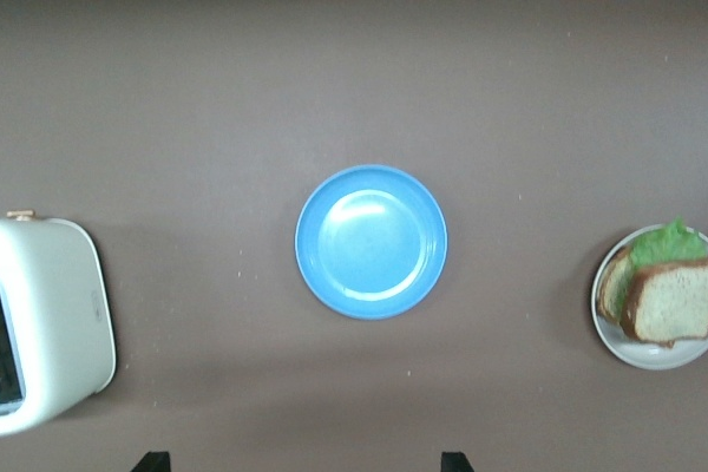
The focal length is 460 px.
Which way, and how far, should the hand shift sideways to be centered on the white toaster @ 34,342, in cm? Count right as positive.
-29.1
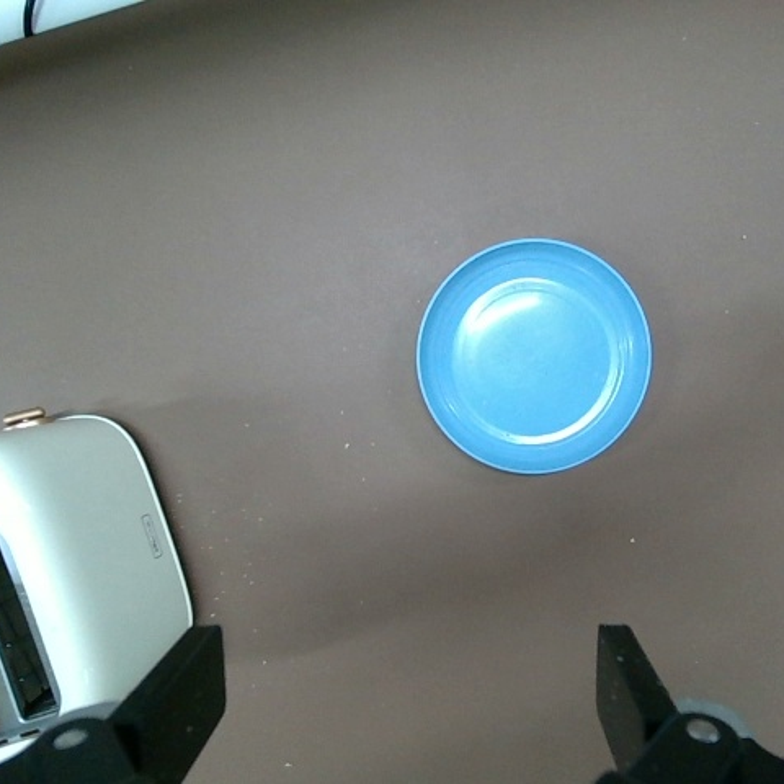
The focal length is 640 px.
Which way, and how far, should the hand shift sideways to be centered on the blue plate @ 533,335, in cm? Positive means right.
+7.9
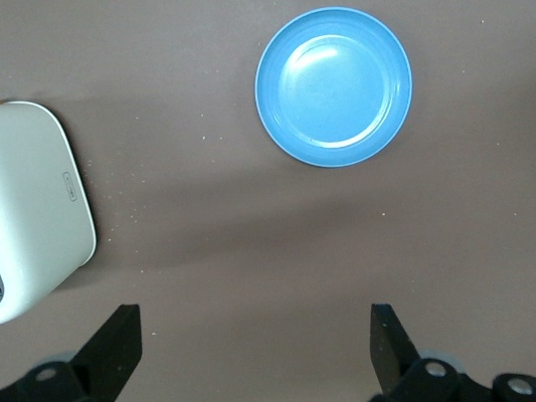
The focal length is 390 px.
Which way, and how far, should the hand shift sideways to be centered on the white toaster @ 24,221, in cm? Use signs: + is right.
-25.0
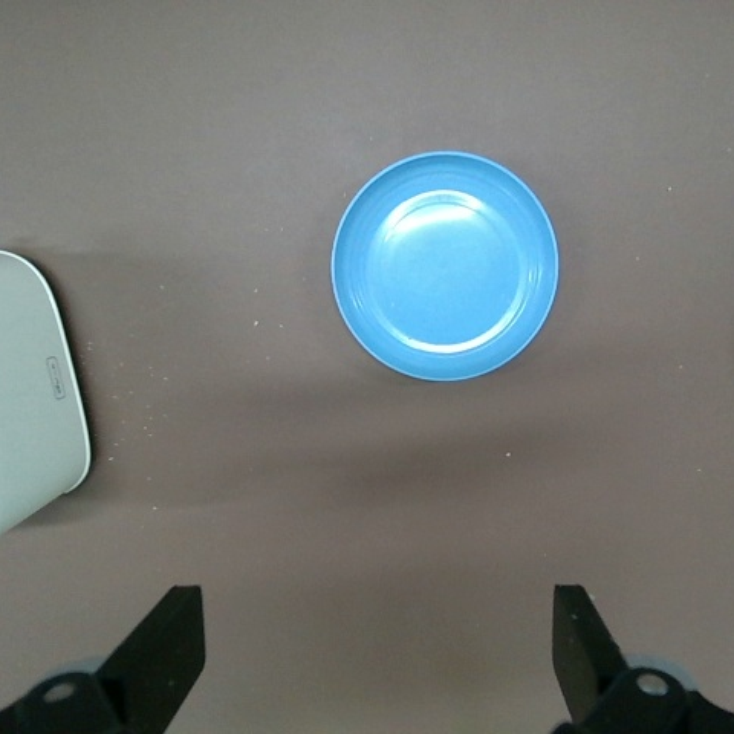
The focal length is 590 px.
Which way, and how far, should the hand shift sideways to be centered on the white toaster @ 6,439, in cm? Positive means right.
-30.0
